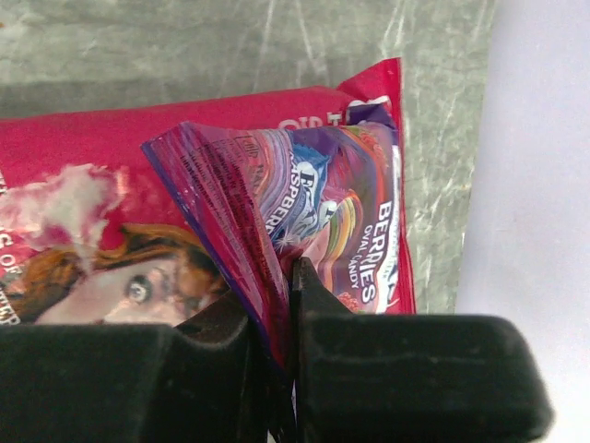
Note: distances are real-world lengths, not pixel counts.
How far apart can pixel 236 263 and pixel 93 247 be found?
7.4cm

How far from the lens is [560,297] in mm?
349

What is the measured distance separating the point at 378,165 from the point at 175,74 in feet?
0.36

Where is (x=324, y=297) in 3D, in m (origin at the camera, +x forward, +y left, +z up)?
(0.097, -0.006, -0.021)

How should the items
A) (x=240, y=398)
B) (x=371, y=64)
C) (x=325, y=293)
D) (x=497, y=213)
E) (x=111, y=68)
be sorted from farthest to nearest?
1. (x=497, y=213)
2. (x=371, y=64)
3. (x=111, y=68)
4. (x=325, y=293)
5. (x=240, y=398)

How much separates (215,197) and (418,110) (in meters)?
0.25

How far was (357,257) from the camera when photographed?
175 mm

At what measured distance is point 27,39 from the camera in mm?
143

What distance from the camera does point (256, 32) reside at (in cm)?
20.0

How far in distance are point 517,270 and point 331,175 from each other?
322 millimetres

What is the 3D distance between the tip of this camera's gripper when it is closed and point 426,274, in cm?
23.2

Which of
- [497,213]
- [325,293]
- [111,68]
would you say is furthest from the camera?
[497,213]

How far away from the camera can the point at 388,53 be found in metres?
0.26

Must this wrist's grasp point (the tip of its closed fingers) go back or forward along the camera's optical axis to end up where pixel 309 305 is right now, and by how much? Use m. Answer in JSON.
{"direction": "back", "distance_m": 0.058}

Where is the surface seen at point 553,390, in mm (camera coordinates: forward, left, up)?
(359, -252, -172)

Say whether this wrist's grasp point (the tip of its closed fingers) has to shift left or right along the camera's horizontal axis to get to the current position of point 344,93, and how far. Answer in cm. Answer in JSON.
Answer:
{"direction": "right", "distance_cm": 2.6}

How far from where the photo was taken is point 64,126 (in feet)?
0.41

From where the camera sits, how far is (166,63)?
175 mm

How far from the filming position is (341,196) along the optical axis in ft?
0.52

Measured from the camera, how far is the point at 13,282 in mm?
122

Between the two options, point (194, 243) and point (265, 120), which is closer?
point (194, 243)

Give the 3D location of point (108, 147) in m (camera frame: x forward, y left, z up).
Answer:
(0.129, 0.070, 0.026)

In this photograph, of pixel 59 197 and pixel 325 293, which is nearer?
pixel 325 293

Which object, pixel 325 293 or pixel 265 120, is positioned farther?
pixel 265 120

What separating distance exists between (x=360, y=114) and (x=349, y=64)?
0.07 metres

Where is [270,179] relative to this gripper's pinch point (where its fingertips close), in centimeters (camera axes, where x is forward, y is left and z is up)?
(-2.3, 0.8, 3.1)

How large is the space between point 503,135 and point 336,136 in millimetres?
301
